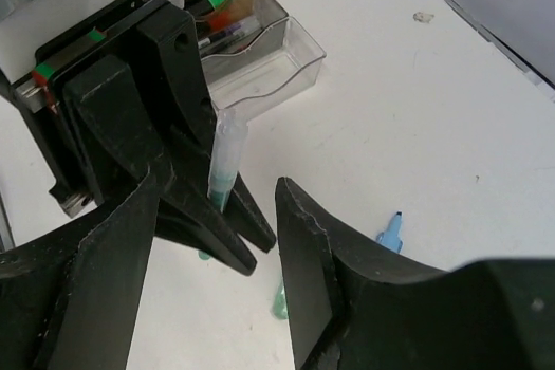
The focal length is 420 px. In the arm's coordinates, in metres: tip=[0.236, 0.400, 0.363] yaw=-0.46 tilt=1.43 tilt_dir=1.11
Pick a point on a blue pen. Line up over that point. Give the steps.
Blue pen: at (391, 232)
Going straight down, the gripper lands at: (221, 227)
Gap right in the picture ≈ 0.177 m
Gap up in the picture ≈ 0.091 m
Picture right, in the arm's axes = (cos(yaw), sin(yaw)) = (cos(-0.46), sin(-0.46)) = (0.896, -0.444)
Picture up, in the arm's axes = (-sin(yaw), cos(yaw)) = (0.444, 0.896)
Move = gap right · picture right + gap up · picture up = 0.177 · (0.896, -0.444) + 0.091 · (0.444, 0.896) = (0.199, 0.003) m
New position = tip + move = (0.236, 0.400) + (0.199, 0.003) = (0.435, 0.403) m
Length of the move = √(0.199² + 0.003²) = 0.199 m
Lined up to begin with (within 0.02 m)? 0.199 ≥ 0.02, so no
